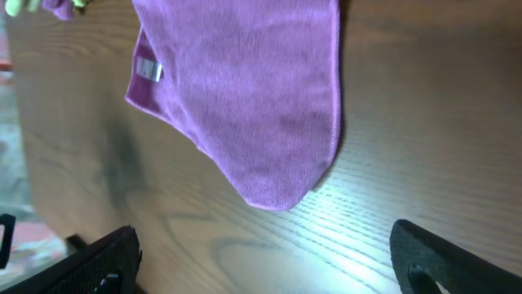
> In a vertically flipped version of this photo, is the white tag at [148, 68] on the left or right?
Left.
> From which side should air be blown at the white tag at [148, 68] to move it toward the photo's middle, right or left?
Left.
